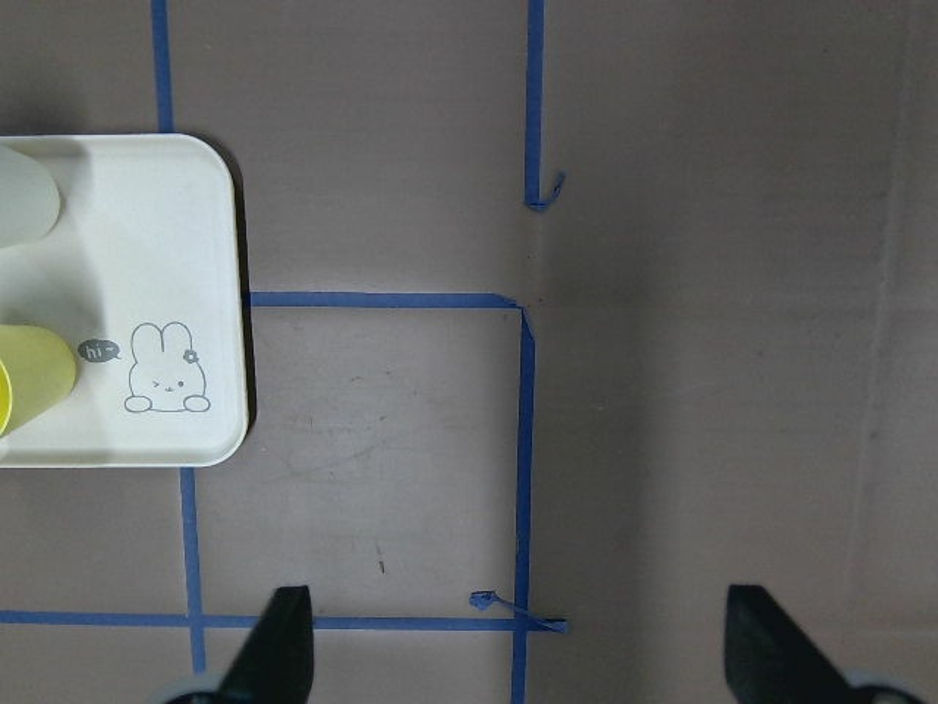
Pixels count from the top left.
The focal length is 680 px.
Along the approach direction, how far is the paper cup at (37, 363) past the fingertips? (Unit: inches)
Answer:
10.3 in.
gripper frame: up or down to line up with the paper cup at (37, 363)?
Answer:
Move the gripper up.
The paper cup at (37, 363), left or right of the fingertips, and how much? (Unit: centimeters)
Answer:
I'd say 28.4 cm left.
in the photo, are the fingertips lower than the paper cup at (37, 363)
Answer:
Yes.
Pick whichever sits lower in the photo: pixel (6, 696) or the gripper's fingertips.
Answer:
In the photo, pixel (6, 696) appears lower than the gripper's fingertips.
